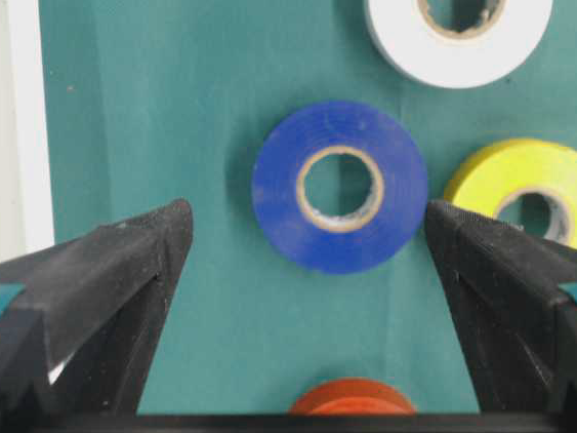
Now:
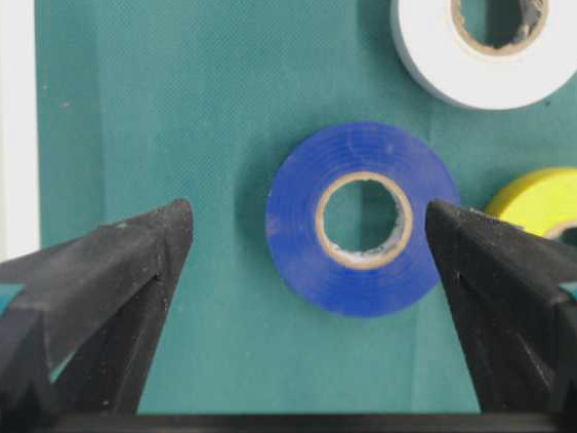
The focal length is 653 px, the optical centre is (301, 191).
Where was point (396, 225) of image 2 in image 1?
[370, 192]
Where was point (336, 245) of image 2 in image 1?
[316, 211]
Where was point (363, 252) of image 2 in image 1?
[341, 217]
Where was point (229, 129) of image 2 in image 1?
[218, 108]
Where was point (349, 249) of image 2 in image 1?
[329, 214]
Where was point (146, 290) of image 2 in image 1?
on the gripper
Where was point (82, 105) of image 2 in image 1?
[85, 88]
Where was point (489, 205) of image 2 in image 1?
[456, 173]
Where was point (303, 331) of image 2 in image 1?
[289, 288]
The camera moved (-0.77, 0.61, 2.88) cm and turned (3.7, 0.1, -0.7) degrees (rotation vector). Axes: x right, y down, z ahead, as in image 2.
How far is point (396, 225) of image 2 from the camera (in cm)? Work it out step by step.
Match in image 1: (370, 192)
Lens distortion: small
Without the rotation = (370, 192) rotated by (-3.7, -0.1, 0.7) degrees = (369, 235)
Parallax in x = 369 − 396 = -27 px
Pixels from centre = 369 − 301 = 68 px
Depth = (focal length × move right − pixels from centre × move ahead) / parallax = (653 × (-0.77) − 68 × 2.88) / (-27) = (-502.81 − 195.84) / (-27) = -698.65 / (-27) = 25.9 cm
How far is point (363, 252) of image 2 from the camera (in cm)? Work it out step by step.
Match in image 1: (341, 217)
Lens distortion: small
Without the rotation = (341, 217) rotated by (-3.7, -0.1, 0.7) degrees = (339, 260)
Parallax in x = 339 − 363 = -24 px
Pixels from centre = 339 − 301 = 38 px
Depth = (focal length × move right − pixels from centre × move ahead) / parallax = (653 × (-0.77) − 38 × 2.88) / (-24) = (-502.81 − 109.44) / (-24) = -612.25 / (-24) = 25.5 cm
